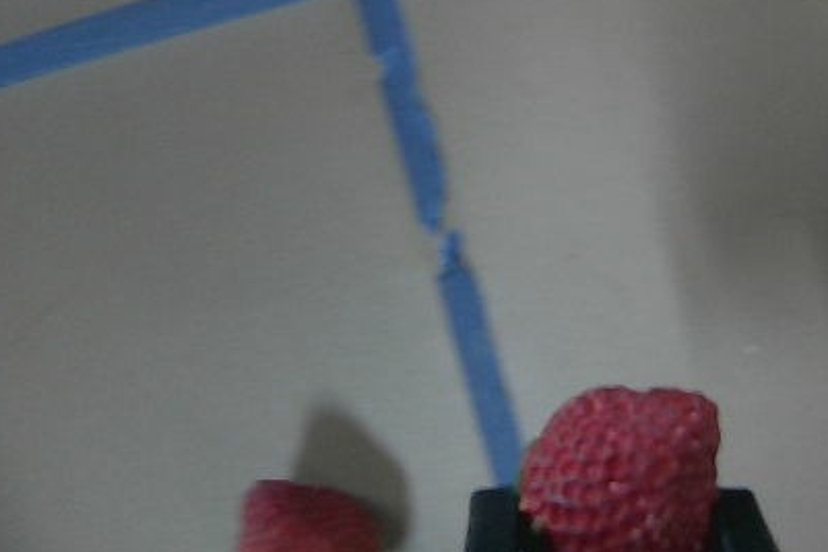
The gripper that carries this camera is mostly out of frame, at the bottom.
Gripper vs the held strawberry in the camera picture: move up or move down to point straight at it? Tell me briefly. Nudge it up.
